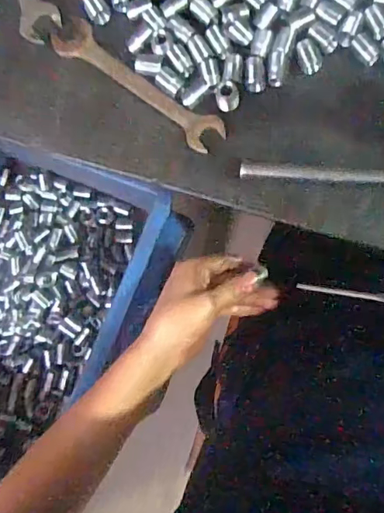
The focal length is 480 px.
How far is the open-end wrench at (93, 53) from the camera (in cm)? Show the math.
Edges: (65, 24), (225, 139)
Actual size parallel to the image plane ≈ 16.8 cm
Apparent size = √((225 − 65)² + (139 − 24)²) = 197 px
Distance = focal length × actual size ÷ apparent size = 480 × 16.8 ÷ 197 = 40.9 cm
